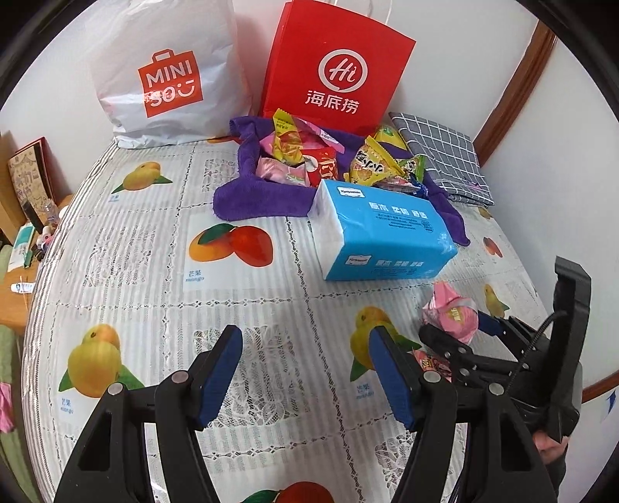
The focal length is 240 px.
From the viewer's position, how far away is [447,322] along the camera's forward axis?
172 mm

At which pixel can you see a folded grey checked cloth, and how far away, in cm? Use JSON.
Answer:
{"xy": [444, 154], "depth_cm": 47.7}

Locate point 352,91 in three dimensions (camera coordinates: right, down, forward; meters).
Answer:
(0.083, -0.304, 0.320)

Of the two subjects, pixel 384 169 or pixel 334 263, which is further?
pixel 384 169

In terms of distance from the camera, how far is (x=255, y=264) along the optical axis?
0.217 m

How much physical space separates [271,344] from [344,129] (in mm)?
394

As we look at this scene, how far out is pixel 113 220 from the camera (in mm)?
200

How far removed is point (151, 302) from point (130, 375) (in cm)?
6.5

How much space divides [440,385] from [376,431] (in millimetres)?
127

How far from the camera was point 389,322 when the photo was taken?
218mm

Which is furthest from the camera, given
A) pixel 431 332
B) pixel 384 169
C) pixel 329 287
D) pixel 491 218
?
pixel 491 218

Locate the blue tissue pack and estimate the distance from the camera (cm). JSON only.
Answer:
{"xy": [382, 228], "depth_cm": 20.3}

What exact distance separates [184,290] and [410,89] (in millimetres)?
615

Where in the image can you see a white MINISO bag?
(170, 77)

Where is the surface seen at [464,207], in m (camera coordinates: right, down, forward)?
(0.367, -0.140, 0.444)

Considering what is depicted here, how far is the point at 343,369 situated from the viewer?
7.02 inches

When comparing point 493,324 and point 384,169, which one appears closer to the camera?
point 493,324

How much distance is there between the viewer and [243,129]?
1.060 ft

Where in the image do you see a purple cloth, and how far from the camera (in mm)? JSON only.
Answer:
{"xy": [255, 197], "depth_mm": 235}

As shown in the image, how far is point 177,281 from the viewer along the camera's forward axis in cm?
18.5

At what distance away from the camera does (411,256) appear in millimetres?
221

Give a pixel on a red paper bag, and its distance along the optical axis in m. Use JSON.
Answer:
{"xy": [336, 73], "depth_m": 0.289}
